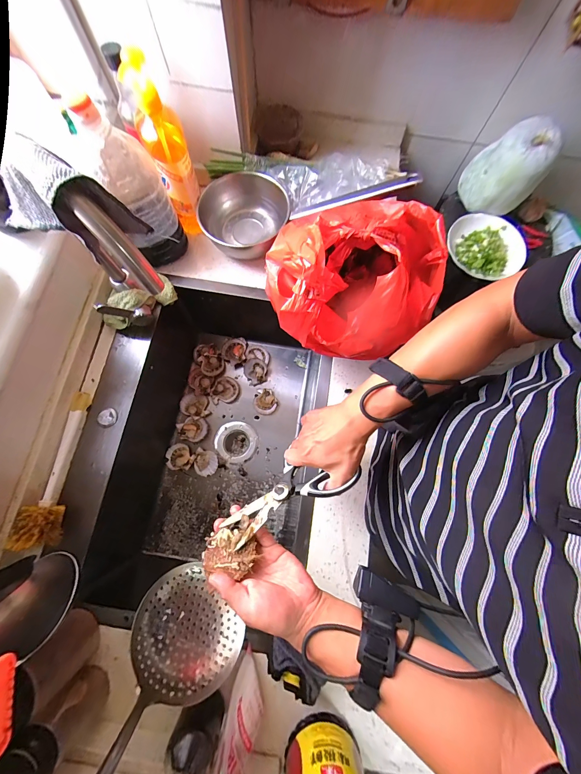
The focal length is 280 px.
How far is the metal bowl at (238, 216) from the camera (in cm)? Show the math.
Edges: (197, 215), (290, 215)
Physical size across the view ≈ 20.0 cm
Size in the image = 290 - 197 = 93 px
Depth = focal length × physical size / size in the image = 280 × 20.0 / 93 = 60.2 cm
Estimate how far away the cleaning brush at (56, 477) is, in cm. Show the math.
Edges: (88, 393), (20, 552)
Physical size across the view ≈ 30.0 cm
Size in the image = √((88 - 20)² + (552 - 393)²) = 173 px
Depth = focal length × physical size / size in the image = 280 × 30.0 / 173 = 48.6 cm
